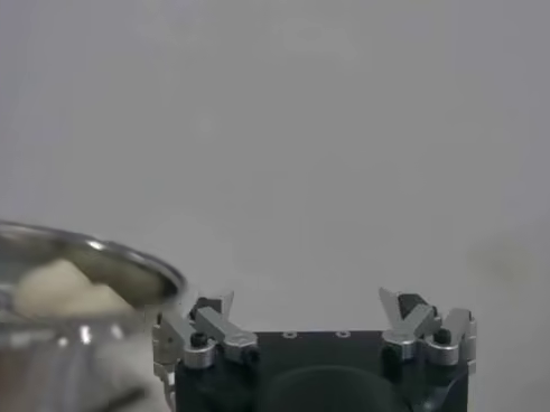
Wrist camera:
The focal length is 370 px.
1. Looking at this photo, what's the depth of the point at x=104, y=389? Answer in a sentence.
Judging by eye, the point at x=104, y=389 is 241 mm from the camera.
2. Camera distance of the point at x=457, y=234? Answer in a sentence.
The distance between the lens and the point at x=457, y=234 is 554 mm.
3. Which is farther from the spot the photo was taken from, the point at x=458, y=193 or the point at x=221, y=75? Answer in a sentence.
Given the point at x=458, y=193 and the point at x=221, y=75, the farther one from the lens is the point at x=221, y=75.
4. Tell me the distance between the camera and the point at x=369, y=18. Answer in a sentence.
Along the camera's viewing axis, the point at x=369, y=18 is 610 mm out.
